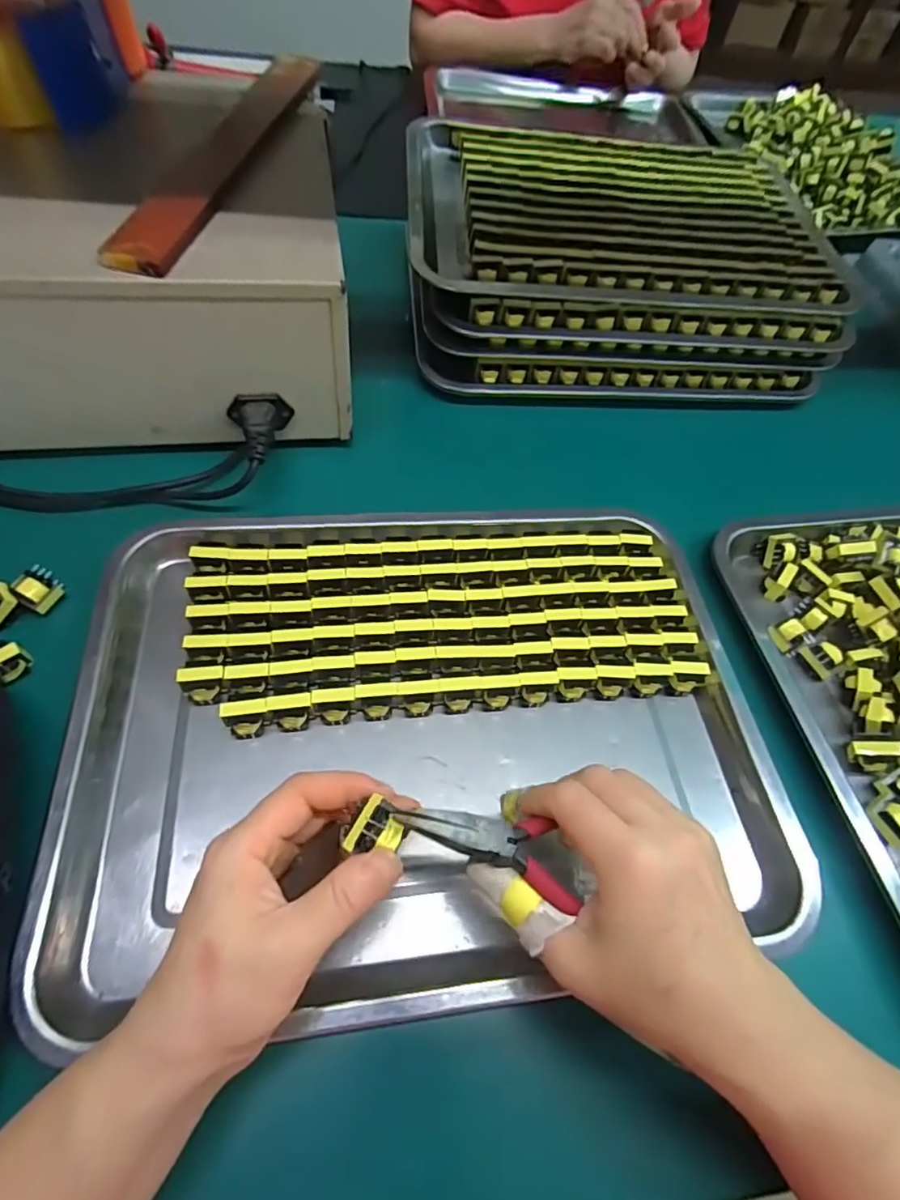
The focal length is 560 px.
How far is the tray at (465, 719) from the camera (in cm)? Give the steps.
Edge pixels: (14, 945), (817, 861)
Real span ≈ 47.8 cm
Span in pixels = √((817 − 14)² + (945 − 861)²) = 807 px
Distance = focal length × real span / span in pixels = 560 × 47.8 / 807 = 33.2 cm
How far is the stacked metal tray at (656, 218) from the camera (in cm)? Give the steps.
Edge pixels: (409, 221), (836, 253)
Real span ≈ 40.2 cm
Span in pixels = √((836 − 409)² + (253 − 221)²) = 428 px
Distance = focal length × real span / span in pixels = 560 × 40.2 / 428 = 52.6 cm
